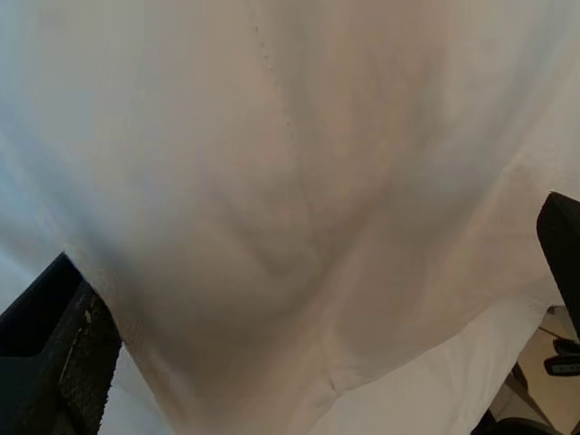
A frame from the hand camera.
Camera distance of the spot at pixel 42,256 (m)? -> 0.148
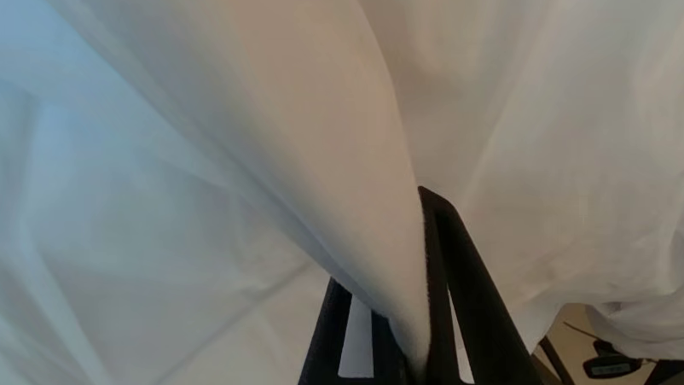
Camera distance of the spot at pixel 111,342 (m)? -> 0.168
